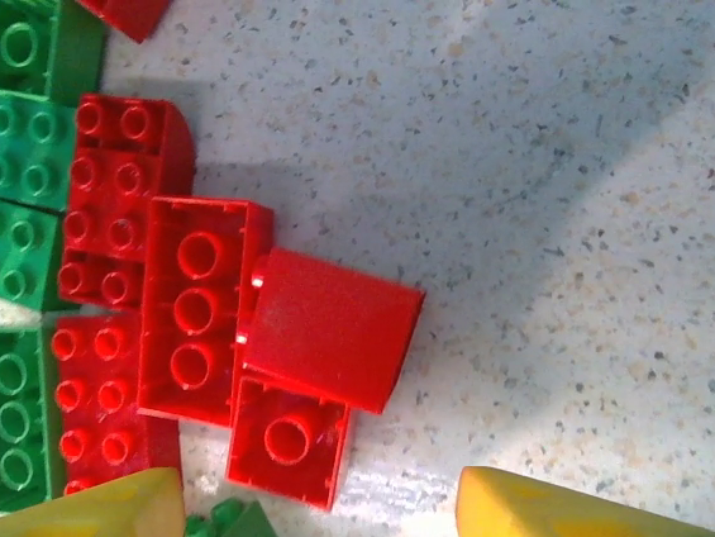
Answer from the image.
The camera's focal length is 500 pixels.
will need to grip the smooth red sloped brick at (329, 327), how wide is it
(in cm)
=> 3.8
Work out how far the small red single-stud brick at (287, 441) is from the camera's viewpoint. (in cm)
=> 13.7
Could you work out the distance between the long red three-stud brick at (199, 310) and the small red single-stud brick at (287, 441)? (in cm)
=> 4.5
